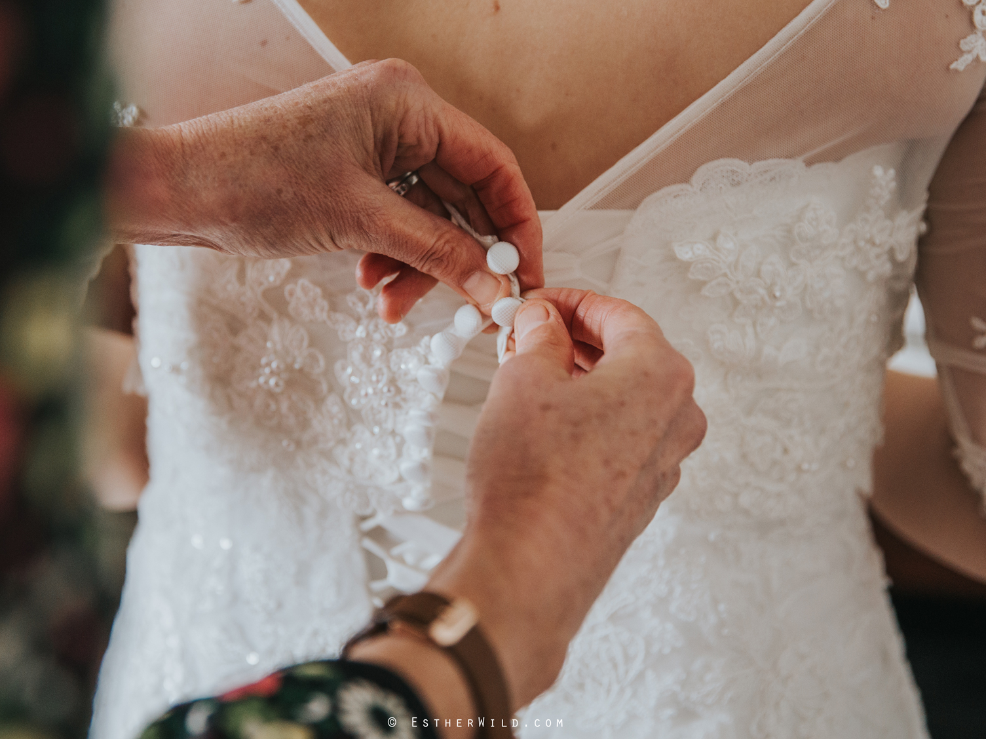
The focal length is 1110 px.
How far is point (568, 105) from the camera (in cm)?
54.3
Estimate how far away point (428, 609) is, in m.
0.37
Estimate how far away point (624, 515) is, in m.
0.43
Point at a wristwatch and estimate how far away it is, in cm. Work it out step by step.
Location: (455, 644)
Edges: (395, 596), (511, 734)
Size in pixels = √((511 - 395)² + (734 - 596)²) = 180 px
Real size ≈ 6.0 cm
Depth = focal length × real size / size in pixels = 1110 × 6.0 / 180 = 37.0 cm
